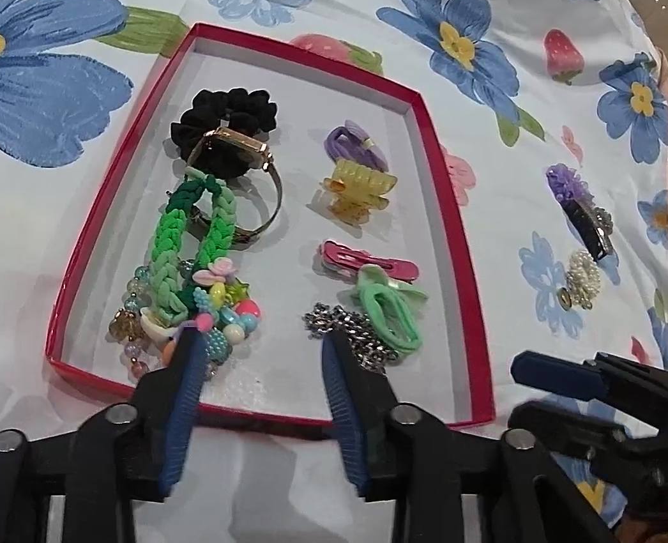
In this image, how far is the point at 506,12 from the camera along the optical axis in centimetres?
52.3

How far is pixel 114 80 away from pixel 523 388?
0.355 meters

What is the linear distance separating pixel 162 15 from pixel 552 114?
0.666 metres

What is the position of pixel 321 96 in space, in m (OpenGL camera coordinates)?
(-0.007, 0.149, -0.315)

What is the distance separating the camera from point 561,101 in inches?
24.77

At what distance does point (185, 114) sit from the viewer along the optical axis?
8.57 inches

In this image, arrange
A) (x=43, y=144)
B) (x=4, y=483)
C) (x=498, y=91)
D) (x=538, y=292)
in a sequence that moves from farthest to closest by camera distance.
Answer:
(x=498, y=91) > (x=538, y=292) > (x=43, y=144) > (x=4, y=483)

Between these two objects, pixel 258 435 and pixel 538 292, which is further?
pixel 538 292

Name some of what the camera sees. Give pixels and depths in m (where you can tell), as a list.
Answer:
- pink clip (358, 259): 0.227 m
- green braided bracelet (186, 242)
- black scrunchie (227, 114): 0.236 m
- red-rimmed tray (449, 229): 0.265 m
- purple bow (355, 143): 0.281 m
- green hair tie (387, 309)

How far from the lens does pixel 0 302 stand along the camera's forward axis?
0.413ft

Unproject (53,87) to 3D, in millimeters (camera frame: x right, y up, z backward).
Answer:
(-174, 116, -184)

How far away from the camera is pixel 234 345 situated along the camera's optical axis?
179 millimetres

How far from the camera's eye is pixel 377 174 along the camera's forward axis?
241 mm

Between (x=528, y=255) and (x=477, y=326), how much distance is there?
16.9cm

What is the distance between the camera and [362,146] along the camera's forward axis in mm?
282

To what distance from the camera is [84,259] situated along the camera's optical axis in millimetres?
149

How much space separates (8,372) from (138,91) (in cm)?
19.6

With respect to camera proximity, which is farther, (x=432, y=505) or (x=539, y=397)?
(x=539, y=397)
